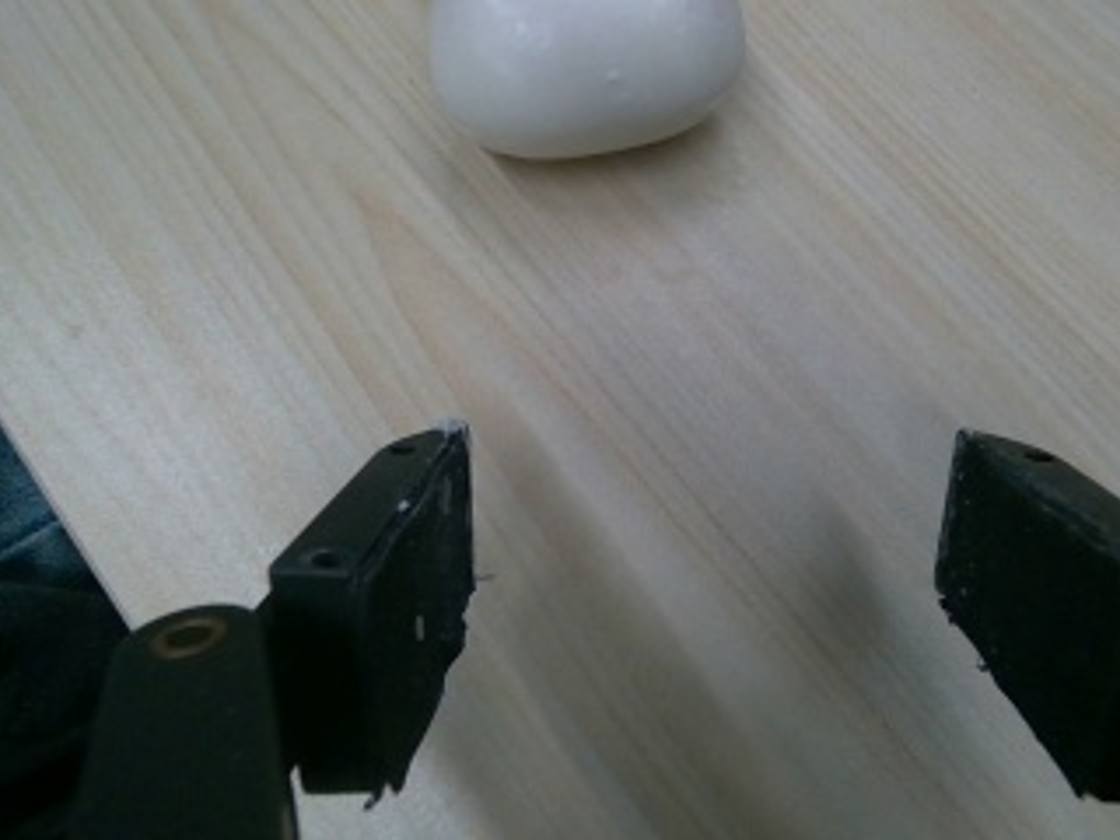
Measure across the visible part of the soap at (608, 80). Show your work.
Real size ≈ 4.8 cm
Endpoints: (432, 80), (736, 80)
Size in pixels = 736 − 432 = 304 px
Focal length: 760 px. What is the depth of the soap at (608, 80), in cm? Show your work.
Distance = focal length × real size / size in pixels = 760 × 4.8 / 304 = 12.0 cm
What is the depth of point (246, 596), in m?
0.117
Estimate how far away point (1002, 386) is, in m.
0.127
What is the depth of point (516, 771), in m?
0.111
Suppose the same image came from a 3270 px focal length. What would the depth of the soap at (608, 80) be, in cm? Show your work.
Distance = focal length × real size / size in pixels = 3270 × 4.8 / 304 = 51.6 cm
